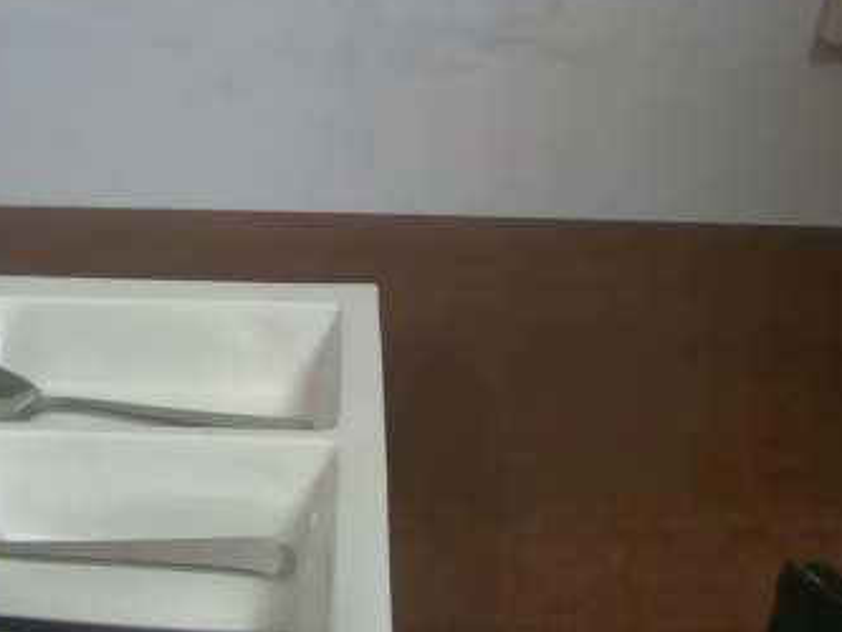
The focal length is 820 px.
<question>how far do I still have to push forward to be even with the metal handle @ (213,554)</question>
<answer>About 17.8 centimeters.</answer>
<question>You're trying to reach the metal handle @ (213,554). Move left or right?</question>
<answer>Left, I think.</answer>
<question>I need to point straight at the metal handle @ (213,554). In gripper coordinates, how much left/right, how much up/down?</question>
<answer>It's 6.1 centimeters to the left and 15.4 centimeters down in the gripper's frame.</answer>
